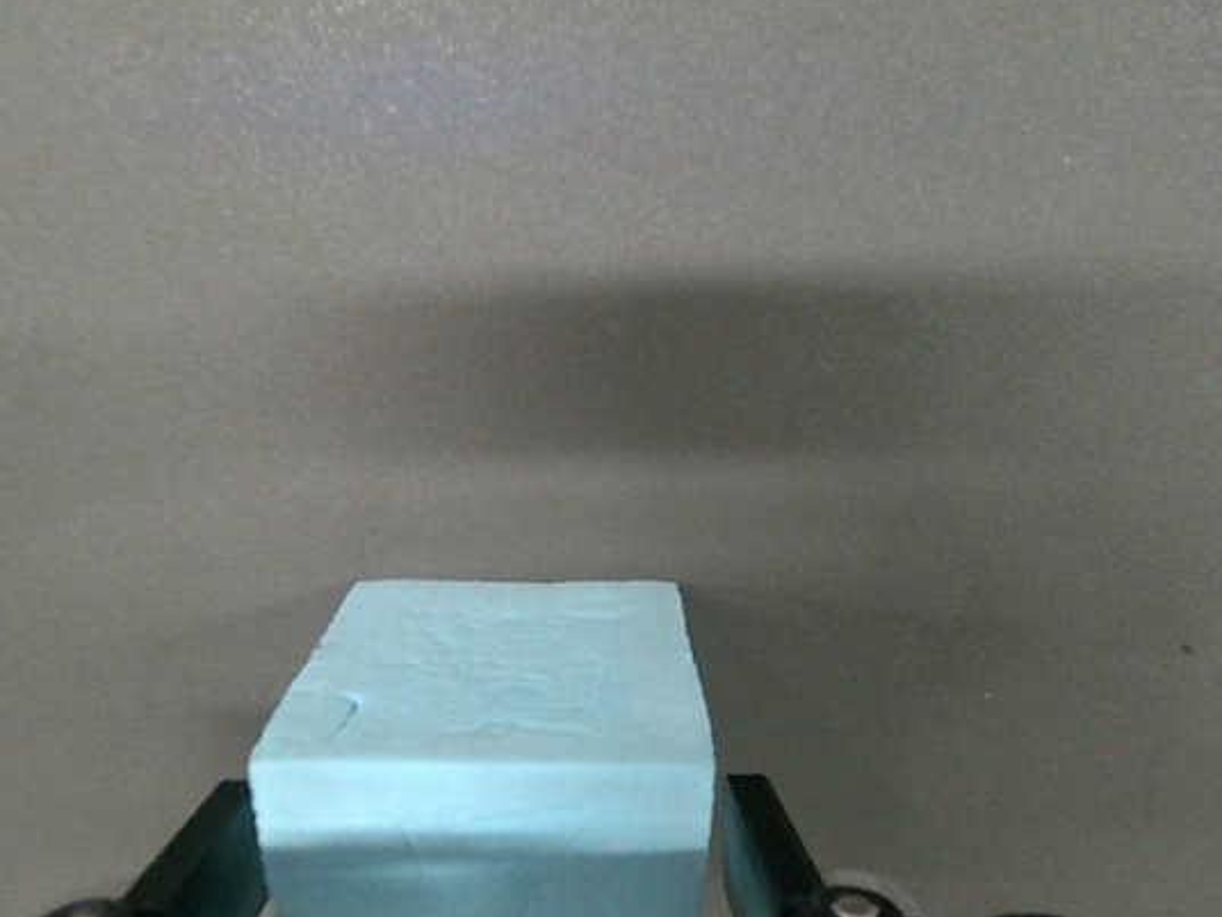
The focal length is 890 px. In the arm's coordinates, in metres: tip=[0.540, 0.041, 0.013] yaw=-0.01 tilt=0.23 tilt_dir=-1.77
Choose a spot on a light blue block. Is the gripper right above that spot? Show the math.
Light blue block: pixel (484, 763)
Where the gripper would land: (498, 843)
Error right in the image ≈ 0.005 m
Error up in the image ≈ 0.045 m
Image right, in the arm's axes = (cos(yaw), sin(yaw)) = (cos(-0.01), sin(-0.01)) = (1.000, -0.010)
Image up, in the arm's axes = (-sin(yaw), cos(yaw)) = (0.010, 1.000)
Move = error right × image right + error up × image up = 0.005 × (1.000, -0.010) + 0.045 × (0.010, 1.000) = (0.005, 0.045) m
New position = tip + move = (0.540, 0.041) + (0.005, 0.045) = (0.545, 0.086) m
Distance to move = √(0.005² + 0.045²) = 0.045 m
Lined up (within 0.02 m)? 0.045 ≥ 0.02, so no
